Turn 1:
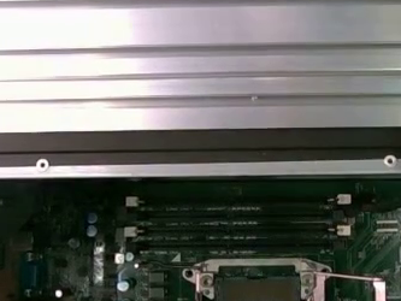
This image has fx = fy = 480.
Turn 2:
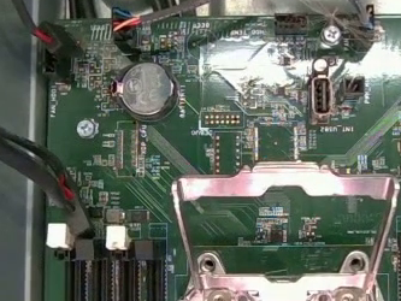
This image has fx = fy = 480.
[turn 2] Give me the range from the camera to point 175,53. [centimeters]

19.1

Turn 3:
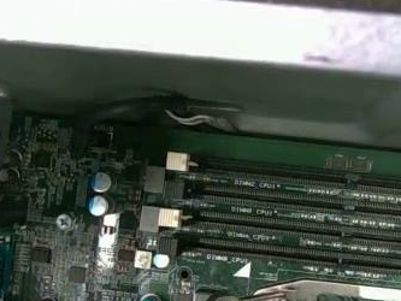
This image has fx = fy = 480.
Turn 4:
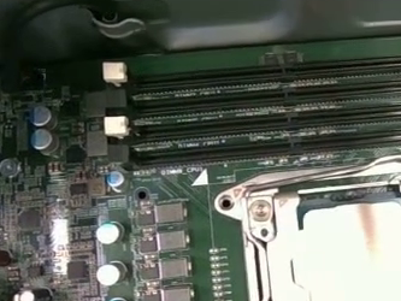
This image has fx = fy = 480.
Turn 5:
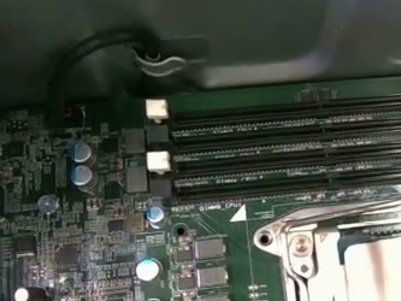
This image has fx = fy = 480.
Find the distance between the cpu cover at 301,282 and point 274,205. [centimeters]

3.1

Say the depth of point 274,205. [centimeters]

18.3

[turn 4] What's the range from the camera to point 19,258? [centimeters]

18.7

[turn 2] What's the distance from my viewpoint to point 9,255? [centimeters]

17.1

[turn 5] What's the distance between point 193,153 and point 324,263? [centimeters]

6.6

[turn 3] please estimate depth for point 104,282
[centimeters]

19.1

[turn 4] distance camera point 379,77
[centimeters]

18.8

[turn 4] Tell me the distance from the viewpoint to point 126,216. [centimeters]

18.7

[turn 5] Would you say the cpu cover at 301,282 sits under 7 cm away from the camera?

no

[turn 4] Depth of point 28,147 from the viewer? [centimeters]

19.6

